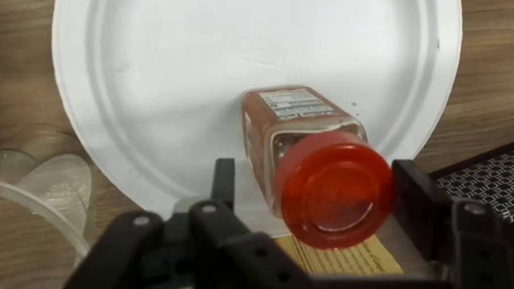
### For the white plate at (211, 8) to end up at the cap at (333, 176), does it shift right or left?
a: right
b: left
a: right

### What depth direction, closer to the camera or farther from it, takes the cap at (333, 176) to the white plate at (211, 8)?
a: closer
b: farther
b: farther

### Vertically in the image, from the white plate at (211, 8) to the cap at (333, 176): up or down?
a: down
b: up
a: down

### Compared with 3 centimetres, is the cap at (333, 176) wider?
a: Yes
b: No
a: Yes

